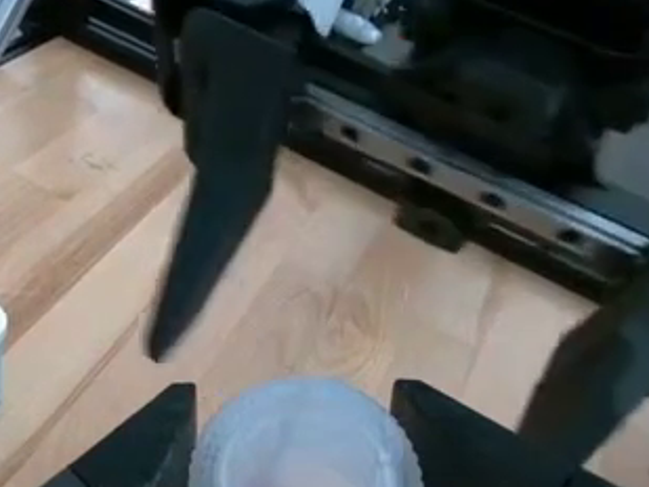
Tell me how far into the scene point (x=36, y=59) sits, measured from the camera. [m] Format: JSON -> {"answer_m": 0.548}
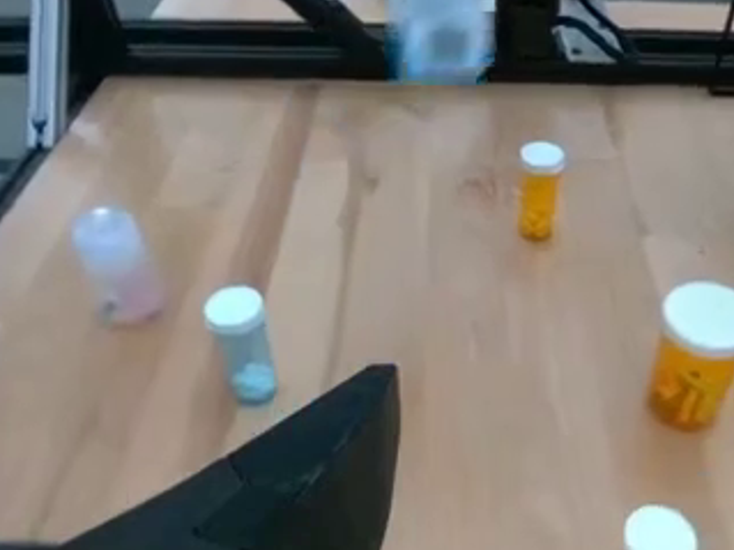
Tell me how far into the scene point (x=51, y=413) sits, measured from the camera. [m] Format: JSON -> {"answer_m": 0.402}
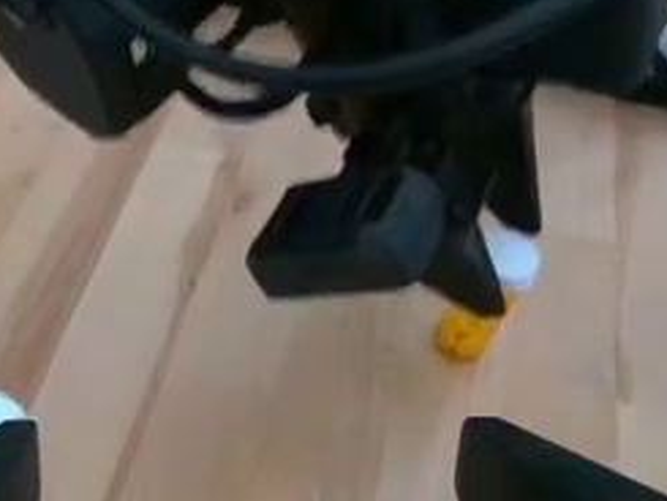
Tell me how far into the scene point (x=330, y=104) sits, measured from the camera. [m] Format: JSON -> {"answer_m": 0.297}
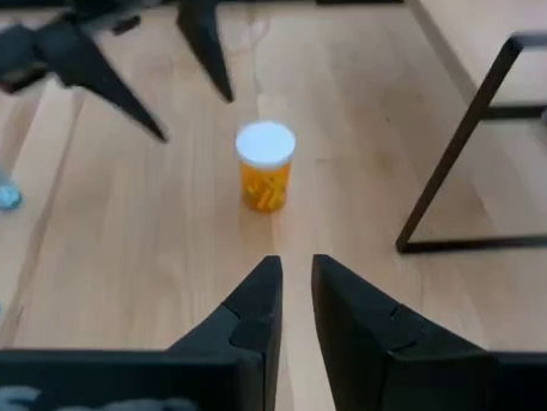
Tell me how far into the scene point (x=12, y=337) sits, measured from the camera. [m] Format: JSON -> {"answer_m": 0.260}
